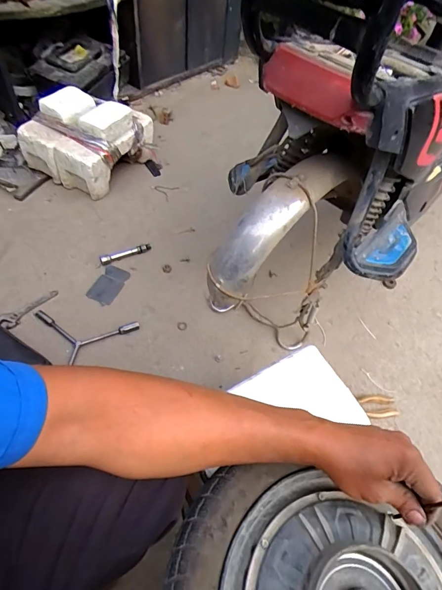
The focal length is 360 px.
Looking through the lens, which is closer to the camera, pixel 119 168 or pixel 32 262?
pixel 32 262

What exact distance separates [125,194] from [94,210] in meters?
0.106

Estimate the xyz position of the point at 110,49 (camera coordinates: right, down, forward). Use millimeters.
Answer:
(-444, -985, 1436)

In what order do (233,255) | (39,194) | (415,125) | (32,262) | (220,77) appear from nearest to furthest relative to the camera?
(415,125) → (233,255) → (32,262) → (39,194) → (220,77)

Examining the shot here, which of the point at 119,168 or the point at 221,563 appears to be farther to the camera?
the point at 119,168

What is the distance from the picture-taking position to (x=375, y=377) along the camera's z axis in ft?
2.730

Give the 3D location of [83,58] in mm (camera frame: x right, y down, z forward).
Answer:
(-487, -839, 1271)

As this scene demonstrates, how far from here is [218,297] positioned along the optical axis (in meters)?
0.616

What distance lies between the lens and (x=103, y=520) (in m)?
0.342

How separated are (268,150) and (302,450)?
44.6 centimetres

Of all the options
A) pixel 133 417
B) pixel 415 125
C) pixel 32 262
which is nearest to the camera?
pixel 133 417

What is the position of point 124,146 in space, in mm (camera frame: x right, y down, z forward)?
(-288, -441, 1067)

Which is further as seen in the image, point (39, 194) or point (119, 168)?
point (119, 168)

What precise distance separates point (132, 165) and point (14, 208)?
398 millimetres

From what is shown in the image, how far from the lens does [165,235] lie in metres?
1.027

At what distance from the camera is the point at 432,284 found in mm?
1001

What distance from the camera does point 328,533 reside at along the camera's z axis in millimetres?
363

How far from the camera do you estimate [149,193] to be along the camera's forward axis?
1137 mm

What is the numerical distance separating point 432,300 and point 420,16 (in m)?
1.660

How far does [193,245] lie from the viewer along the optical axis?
102.2cm

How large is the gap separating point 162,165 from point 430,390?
41.01 inches

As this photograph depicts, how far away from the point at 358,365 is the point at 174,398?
0.640 metres

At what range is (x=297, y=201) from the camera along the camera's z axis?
0.547 m
